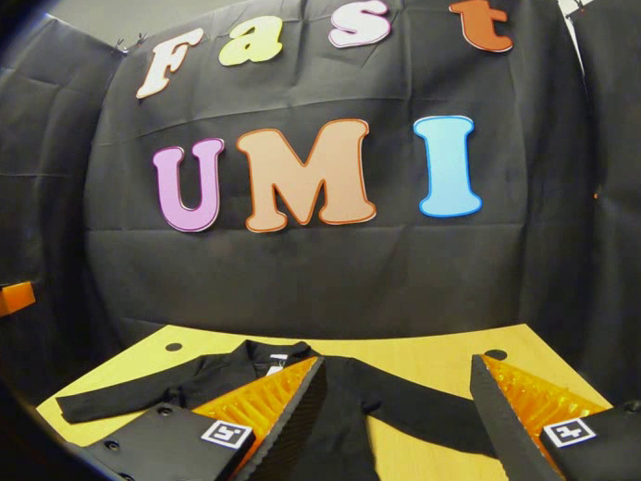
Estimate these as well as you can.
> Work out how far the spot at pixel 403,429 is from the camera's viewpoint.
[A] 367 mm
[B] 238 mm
A
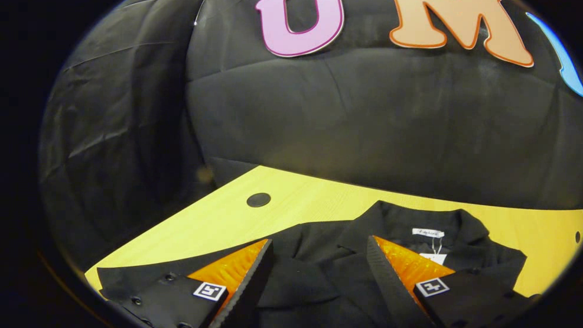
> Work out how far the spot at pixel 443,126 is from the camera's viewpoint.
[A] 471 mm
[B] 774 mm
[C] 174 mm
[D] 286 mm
D
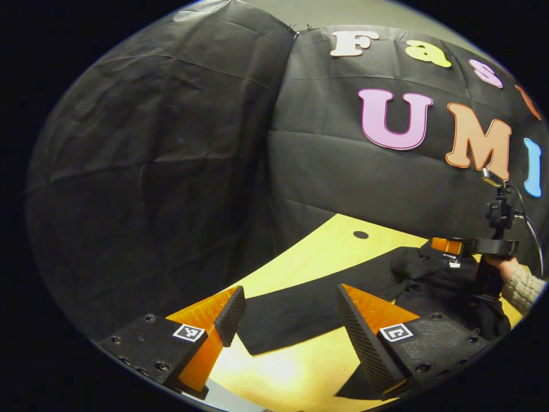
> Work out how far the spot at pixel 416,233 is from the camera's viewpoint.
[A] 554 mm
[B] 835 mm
A
